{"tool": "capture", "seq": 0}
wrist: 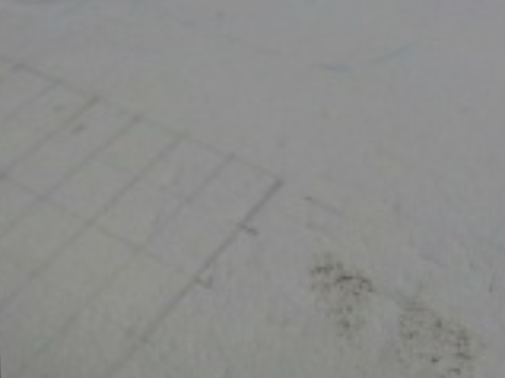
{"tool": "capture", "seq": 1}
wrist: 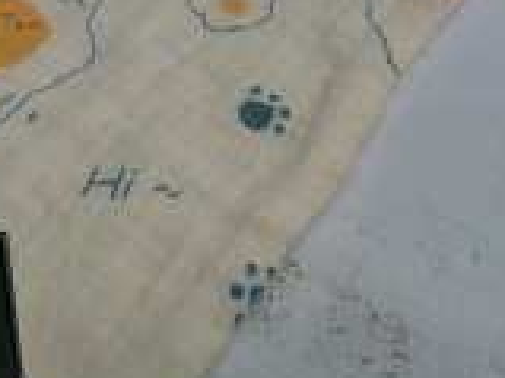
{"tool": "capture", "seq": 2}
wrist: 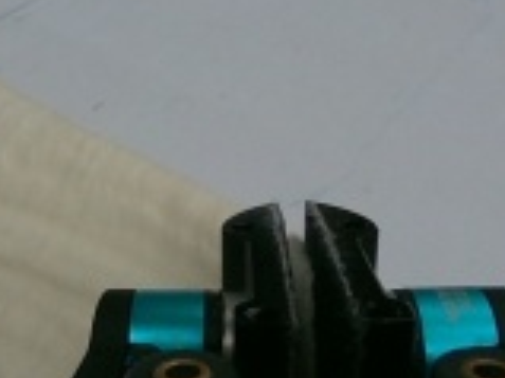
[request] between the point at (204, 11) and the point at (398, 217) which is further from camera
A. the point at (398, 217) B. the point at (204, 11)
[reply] B.
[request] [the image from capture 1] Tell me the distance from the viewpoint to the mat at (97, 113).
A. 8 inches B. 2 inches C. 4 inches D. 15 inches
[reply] A.
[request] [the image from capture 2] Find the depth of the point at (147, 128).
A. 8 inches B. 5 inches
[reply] A.
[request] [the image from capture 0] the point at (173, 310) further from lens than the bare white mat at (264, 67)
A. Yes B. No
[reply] B.
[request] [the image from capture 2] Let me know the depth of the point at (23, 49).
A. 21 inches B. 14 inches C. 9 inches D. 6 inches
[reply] C.
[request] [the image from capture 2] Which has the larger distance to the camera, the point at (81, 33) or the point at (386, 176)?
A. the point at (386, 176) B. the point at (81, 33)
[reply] B.
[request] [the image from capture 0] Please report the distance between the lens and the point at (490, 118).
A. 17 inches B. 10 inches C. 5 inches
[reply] B.
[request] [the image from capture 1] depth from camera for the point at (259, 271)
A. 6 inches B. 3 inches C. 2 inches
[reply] A.
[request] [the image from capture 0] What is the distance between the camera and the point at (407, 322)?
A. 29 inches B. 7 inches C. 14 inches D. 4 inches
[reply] B.
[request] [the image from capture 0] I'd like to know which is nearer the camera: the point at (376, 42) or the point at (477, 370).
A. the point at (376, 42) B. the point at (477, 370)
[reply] B.
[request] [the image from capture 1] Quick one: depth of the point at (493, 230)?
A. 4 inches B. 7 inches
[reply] B.
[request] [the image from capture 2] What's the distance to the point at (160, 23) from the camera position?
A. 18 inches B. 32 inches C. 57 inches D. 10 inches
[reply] D.
